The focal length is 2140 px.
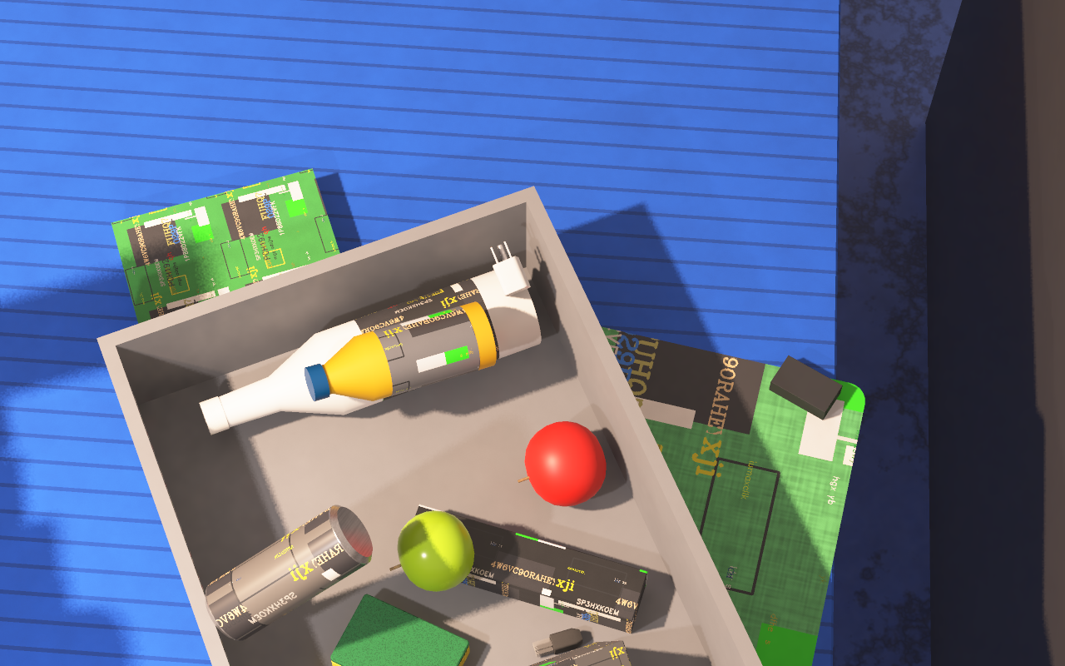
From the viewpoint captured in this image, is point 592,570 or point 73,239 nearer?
point 592,570

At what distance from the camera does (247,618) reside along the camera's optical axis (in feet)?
5.52

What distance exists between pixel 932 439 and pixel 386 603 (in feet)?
4.12

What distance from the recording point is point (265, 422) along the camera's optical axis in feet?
6.24

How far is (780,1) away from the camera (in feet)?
6.95

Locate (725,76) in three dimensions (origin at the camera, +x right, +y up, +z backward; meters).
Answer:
(0.188, 0.250, -2.078)

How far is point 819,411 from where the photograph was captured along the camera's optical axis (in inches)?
74.74

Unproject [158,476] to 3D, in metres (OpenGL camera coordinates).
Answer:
(-0.306, -0.118, -1.751)

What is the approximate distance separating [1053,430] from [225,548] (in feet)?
2.71

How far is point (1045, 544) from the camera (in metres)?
2.11

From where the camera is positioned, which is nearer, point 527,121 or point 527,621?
point 527,621

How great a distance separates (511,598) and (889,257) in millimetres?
1349

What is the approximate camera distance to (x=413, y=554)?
5.732ft

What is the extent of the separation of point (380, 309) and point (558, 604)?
0.33m

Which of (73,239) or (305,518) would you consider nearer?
(305,518)

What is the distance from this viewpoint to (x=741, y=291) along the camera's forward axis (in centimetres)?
196.8

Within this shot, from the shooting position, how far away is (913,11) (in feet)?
10.57
